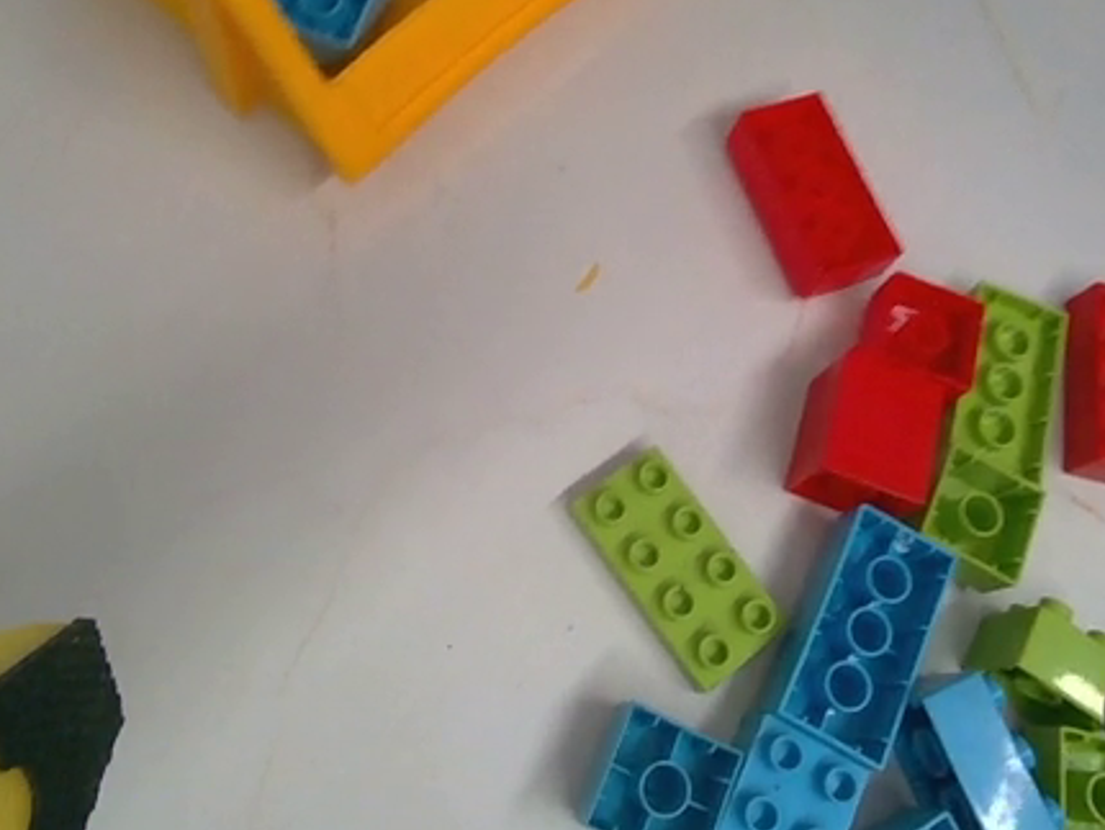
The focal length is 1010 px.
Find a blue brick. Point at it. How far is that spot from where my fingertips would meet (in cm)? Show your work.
Where the fingertips would meet: pixel (604, 670), depth ≈ 9.4 cm
Blue brick: pixel (851, 656), depth ≈ 27.6 cm
Ahead = object depth − fingertip depth = 27.6 − 9.4 = 18.2 cm
Right of the fingertips ≈ 7.1 cm
Down from the fingertips ≈ 6.4 cm
Straight-line distance = √(ahead² + right² + down²) = √(18.2² + 7.1² + 6.4²) = 20.6 cm
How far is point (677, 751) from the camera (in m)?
0.26
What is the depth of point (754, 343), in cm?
33.0
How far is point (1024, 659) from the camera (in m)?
0.27
